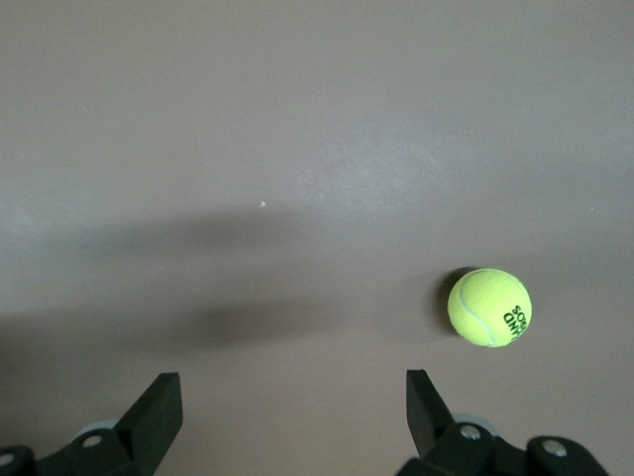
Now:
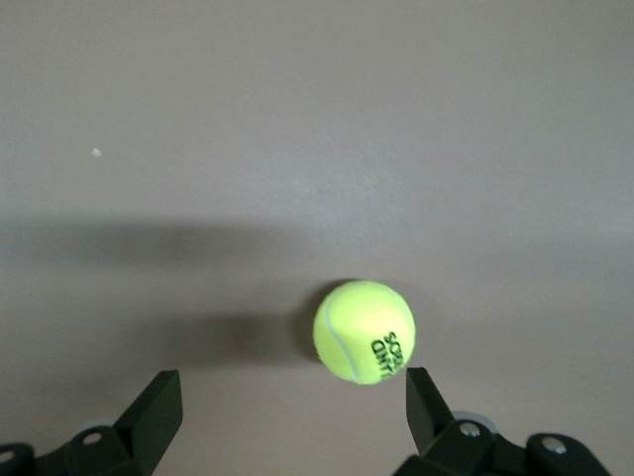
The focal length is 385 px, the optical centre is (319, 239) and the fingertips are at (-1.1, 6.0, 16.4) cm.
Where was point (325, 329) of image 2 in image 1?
[462, 309]
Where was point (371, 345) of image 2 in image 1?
[504, 317]
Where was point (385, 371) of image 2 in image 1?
[514, 335]
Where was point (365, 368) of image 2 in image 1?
[499, 334]
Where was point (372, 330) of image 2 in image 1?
[503, 306]
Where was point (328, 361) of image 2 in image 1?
[466, 333]
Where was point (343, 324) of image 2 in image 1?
[477, 304]
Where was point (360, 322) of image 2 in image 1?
[491, 301]
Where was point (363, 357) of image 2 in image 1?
[498, 327]
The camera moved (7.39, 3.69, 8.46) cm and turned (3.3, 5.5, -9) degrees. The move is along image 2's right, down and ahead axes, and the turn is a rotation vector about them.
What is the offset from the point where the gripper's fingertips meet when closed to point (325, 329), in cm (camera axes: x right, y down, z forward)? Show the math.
In image 1: (462, 309)
Lens distortion: small
With the camera's turn undone = (462, 309) rotated by (-3.3, -5.5, 9) degrees = (409, 348)
Shift in x = 409 - 325 = 84 px
Pixels from centre = 409 - 319 = 90 px
Depth = (focal length * move right - pixels from centre * move ahead) / shift = (385 * 7.39 - 90 * 8.46) / 84 = (2845.15 - 761.4) / 84 = 2083.75 / 84 = 24.8 cm
Right of the camera = (x - centre x) * depth / focal length = (325 - 319) * 24.8 / 385 = 0.4 cm
Down from the camera = (y - centre y) * depth / focal length = (329 - 239) * 24.8 / 385 = 5.8 cm
From the fingertips = (right, down, depth) - fingertips = (0.4, 5.8, 24.8) - (-1.1, 6.0, 16.4) = (1.5, -0.2, 8.4) cm
Between the fingers? no
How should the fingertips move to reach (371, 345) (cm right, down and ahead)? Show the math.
In image 1: (504, 317)
Lens distortion: small
With the camera's turn undone = (504, 317) rotated by (-3.3, -5.5, 9) degrees = (447, 361)
Shift in x = 447 - 371 = 76 px
Pixels from centre = 447 - 319 = 128 px
Depth = (focal length * move right - pixels from centre * move ahead) / shift = (385 * 7.39 - 128 * 8.46) / 76 = (2845.15 - 1082.88) / 76 = 1762.27 / 76 = 23.2 cm
Right of the camera = (x - centre x) * depth / focal length = (371 - 319) * 23.2 / 385 = 3.1 cm
Down from the camera = (y - centre y) * depth / focal length = (345 - 239) * 23.2 / 385 = 6.4 cm
From the fingertips = (right, down, depth) - fingertips = (3.1, 6.4, 23.2) - (-1.1, 6.0, 16.4) = (4.2, 0.4, 6.8) cm
Between the fingers? no
